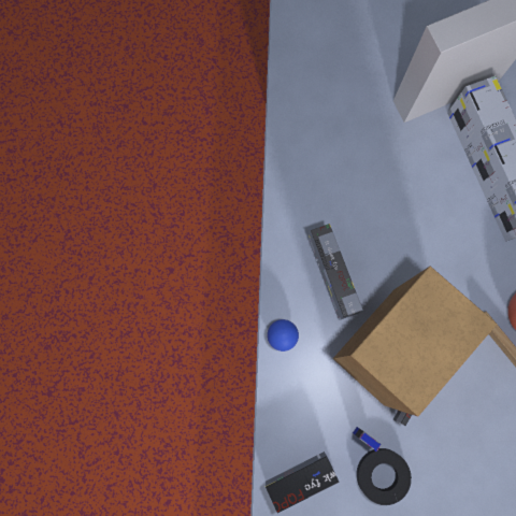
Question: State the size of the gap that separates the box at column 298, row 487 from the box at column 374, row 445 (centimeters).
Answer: 4.2 centimetres.

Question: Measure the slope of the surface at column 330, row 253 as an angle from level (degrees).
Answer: 0 deg.

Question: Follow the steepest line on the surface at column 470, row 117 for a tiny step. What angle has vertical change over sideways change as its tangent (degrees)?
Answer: 90 deg.

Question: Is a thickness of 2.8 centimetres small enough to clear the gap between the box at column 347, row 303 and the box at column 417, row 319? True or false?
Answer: False.

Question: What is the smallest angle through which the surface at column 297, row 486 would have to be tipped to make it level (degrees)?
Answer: 0 deg.

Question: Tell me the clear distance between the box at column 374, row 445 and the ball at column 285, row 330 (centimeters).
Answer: 12.5 centimetres.

